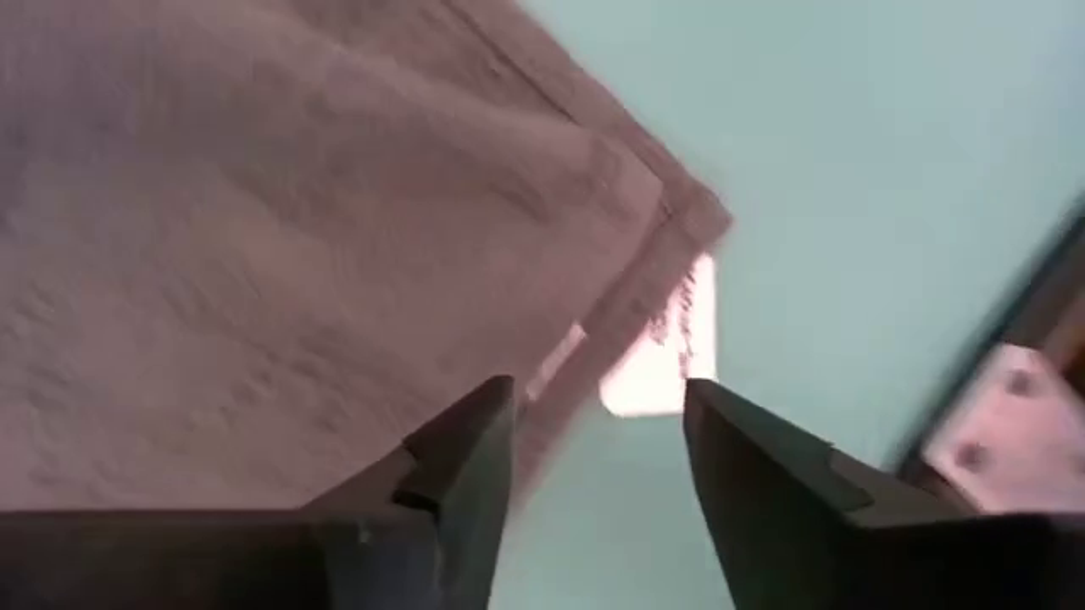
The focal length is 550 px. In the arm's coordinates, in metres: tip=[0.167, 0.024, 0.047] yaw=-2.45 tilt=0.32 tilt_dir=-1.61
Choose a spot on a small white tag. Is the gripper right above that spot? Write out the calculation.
Small white tag: at (668, 356)
Spot straight below the gripper: (538, 343)
Gap right in the picture ~ 0.045 m
Gap up in the picture ~ -0.006 m
Picture right, in the arm's axes = (cos(yaw), sin(yaw)) = (cos(-2.45), sin(-2.45)) = (-0.770, -0.638)
Picture up, in the arm's axes = (-sin(yaw), cos(yaw)) = (0.638, -0.770)
Move = gap right * picture right + gap up * picture up = 0.045 * (-0.770, -0.638) + (-0.006) * (0.638, -0.770) = (-0.038, -0.024) m
Goal = tip + move = (0.167, 0.024) + (-0.038, -0.024) = (0.129, 0.000) m
Length of the move = sqrt((-0.038)**2 + (-0.024)**2) = 0.045 m
Lined up (within 0.02 m)? 0.045 >= 0.02, so no
